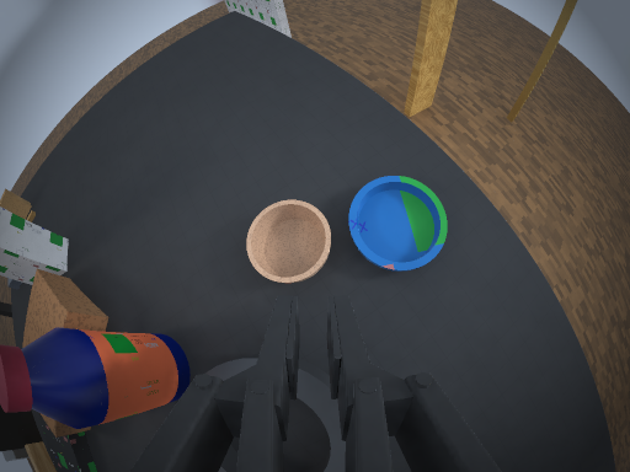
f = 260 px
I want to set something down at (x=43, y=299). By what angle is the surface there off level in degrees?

0°

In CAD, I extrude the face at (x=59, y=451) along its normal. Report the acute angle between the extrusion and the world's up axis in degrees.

0°

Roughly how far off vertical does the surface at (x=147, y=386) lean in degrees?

0°

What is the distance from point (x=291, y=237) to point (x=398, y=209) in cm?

7.4 cm

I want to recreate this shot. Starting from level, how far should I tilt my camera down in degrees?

70°

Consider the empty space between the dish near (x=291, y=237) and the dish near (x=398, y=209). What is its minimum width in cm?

1.2 cm

